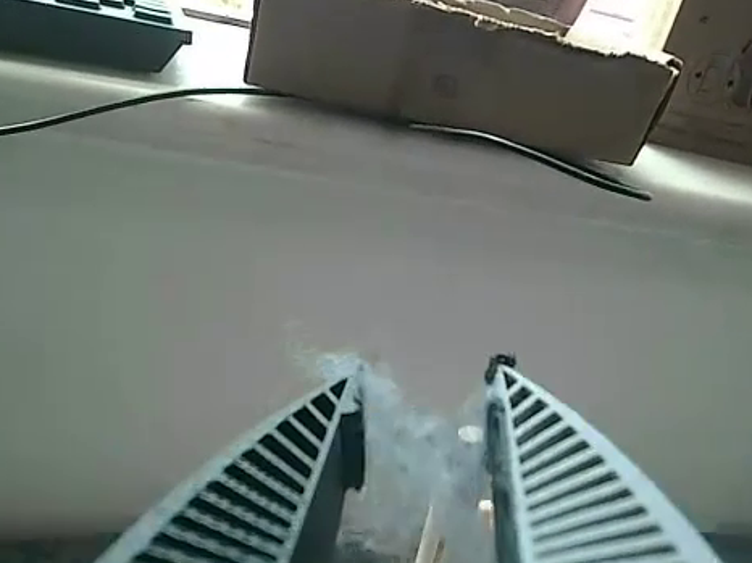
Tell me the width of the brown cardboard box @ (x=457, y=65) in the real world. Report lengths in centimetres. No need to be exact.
roughly 5 cm
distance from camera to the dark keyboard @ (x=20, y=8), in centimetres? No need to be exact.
roughly 27 cm
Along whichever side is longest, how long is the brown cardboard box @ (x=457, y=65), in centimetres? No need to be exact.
roughly 18 cm
